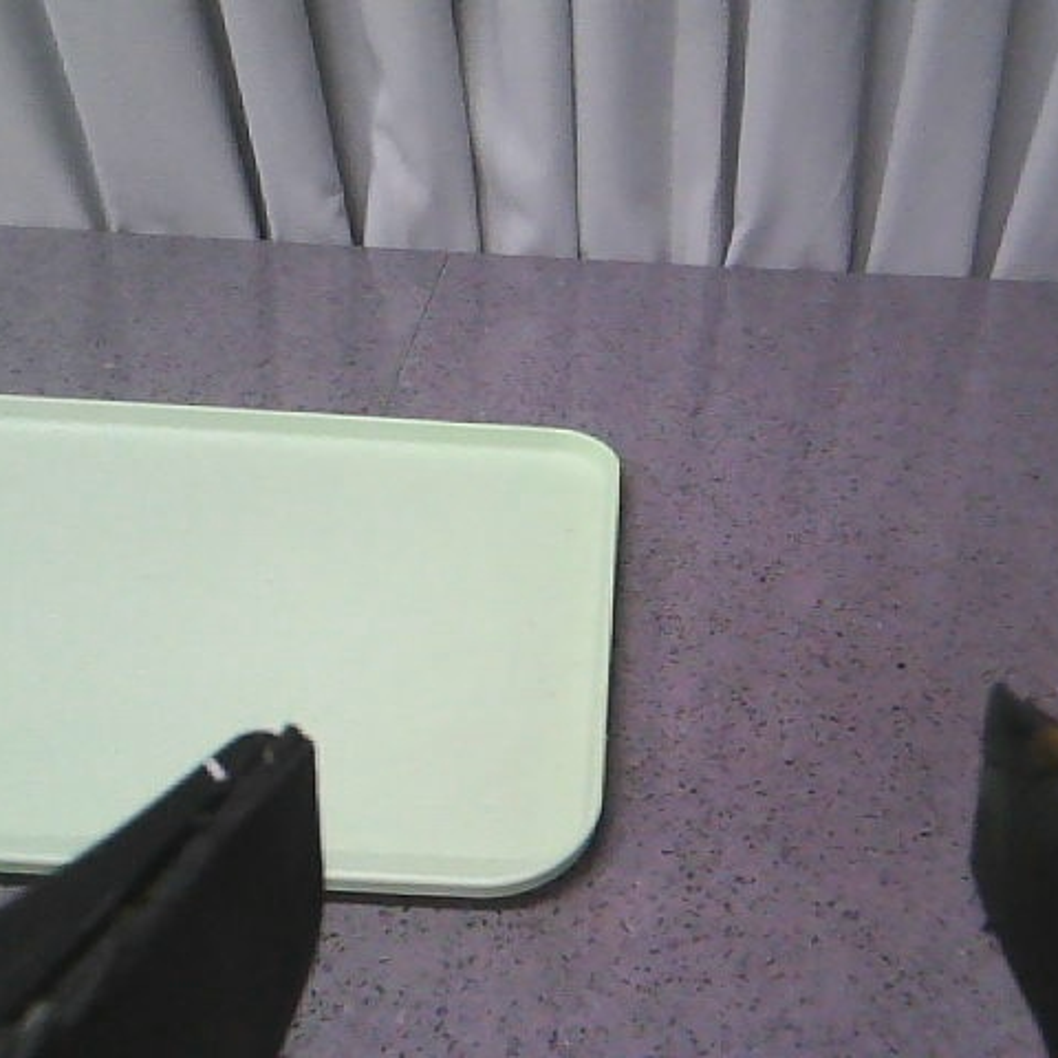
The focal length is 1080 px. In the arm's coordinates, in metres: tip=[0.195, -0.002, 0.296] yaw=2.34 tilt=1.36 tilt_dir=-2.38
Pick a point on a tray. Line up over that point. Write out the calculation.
Tray: pixel (157, 583)
Going straight down, the gripper lands: below the image
Error right in the image ≈ -0.185 m
Error up in the image ≈ 0.268 m
Image right, in the arm's axes = (cos(yaw), sin(yaw)) = (cos(2.34), sin(2.34)) = (-0.696, 0.718)
Image up, in the arm's axes = (-sin(yaw), cos(yaw)) = (-0.718, -0.696)
Move = error right × image right + error up × image up = -0.185 × (-0.696, 0.718) + 0.268 × (-0.718, -0.696) = (-0.064, -0.319) m
New position = tip + move = (0.195, -0.002) + (-0.064, -0.319) = (0.131, -0.321) m
Length of the move = √((-0.064)² + (-0.319)²) = 0.325 m
Lined up before moving (within 0.02 m)? 0.325 ≥ 0.02, so no
